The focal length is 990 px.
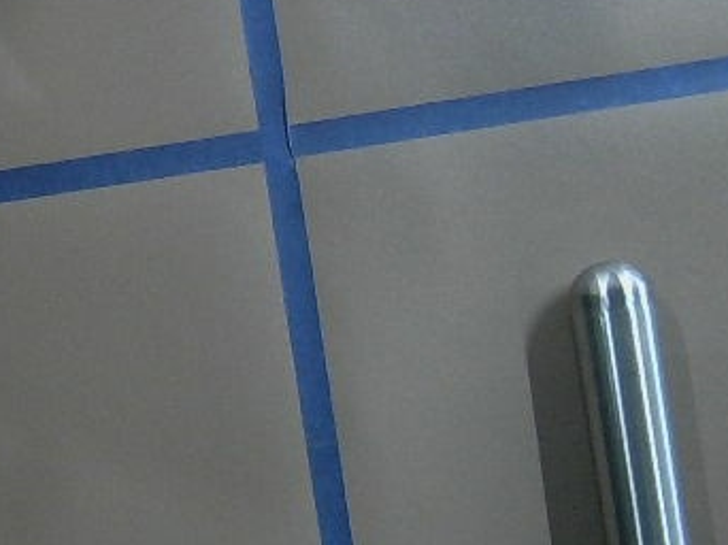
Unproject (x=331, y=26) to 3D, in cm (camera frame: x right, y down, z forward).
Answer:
(-1.0, -7.4, 30.5)

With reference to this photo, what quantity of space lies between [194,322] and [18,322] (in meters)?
0.06

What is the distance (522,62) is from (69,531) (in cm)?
20.0

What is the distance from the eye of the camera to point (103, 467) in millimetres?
300

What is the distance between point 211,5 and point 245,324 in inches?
3.81

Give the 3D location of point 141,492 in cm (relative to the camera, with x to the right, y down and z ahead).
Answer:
(-6.9, 6.9, 30.1)

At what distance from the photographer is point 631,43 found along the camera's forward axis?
31.0cm

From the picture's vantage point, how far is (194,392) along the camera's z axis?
0.30m

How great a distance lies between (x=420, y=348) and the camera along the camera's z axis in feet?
1.00

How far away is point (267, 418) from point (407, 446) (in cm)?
4.4

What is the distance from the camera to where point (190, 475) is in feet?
0.99

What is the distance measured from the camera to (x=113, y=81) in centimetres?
30.1

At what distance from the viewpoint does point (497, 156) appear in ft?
1.01

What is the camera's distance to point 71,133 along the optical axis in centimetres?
30.0

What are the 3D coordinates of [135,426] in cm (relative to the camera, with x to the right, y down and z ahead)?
(-7.1, 4.8, 30.1)

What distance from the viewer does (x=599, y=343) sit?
11.64 inches

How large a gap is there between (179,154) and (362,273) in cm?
6.7

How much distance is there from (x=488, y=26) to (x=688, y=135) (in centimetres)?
6.9
